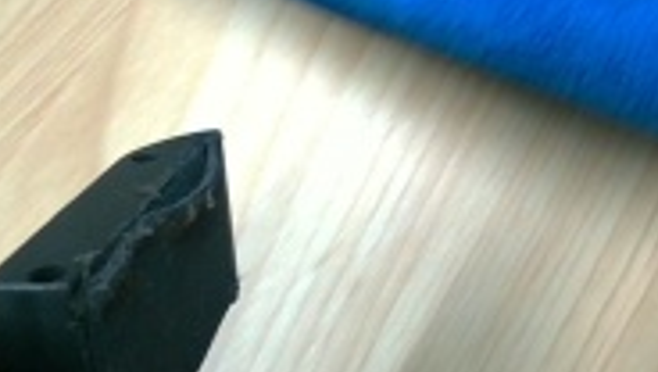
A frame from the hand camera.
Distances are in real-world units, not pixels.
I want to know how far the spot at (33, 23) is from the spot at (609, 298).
Measured in 3D, the distance from the spot at (33, 23) to the spot at (609, 298) is 13.7 centimeters.
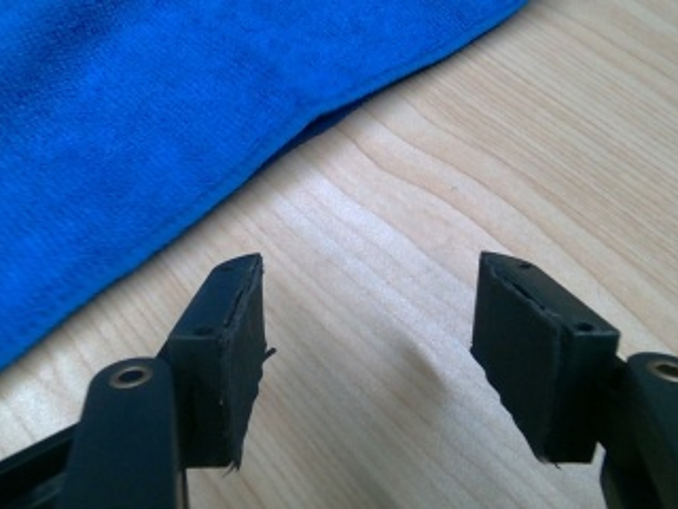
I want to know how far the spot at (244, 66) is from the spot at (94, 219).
Measured in 3D, the distance from the spot at (244, 66) to the spot at (94, 219) is 7.1 centimeters.
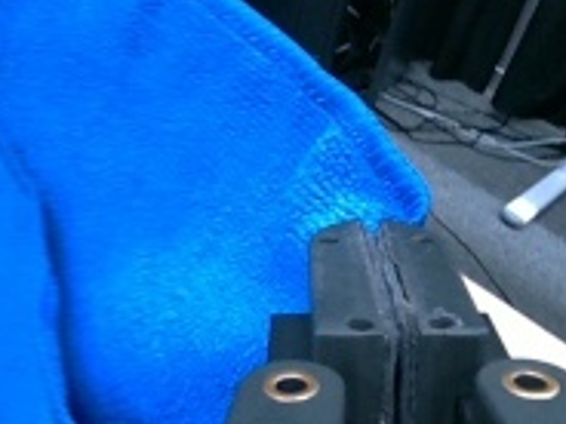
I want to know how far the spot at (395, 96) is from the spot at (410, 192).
Measured in 3D, the distance from the spot at (395, 96) to the spot at (410, 192) is 206.1 centimeters.
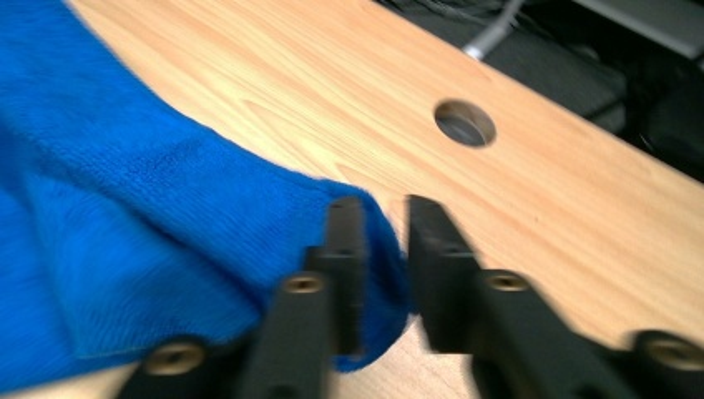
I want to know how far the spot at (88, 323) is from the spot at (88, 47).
Measured in 3D, the distance from the spot at (88, 323) to the spot at (88, 47) is 15.8 centimeters.
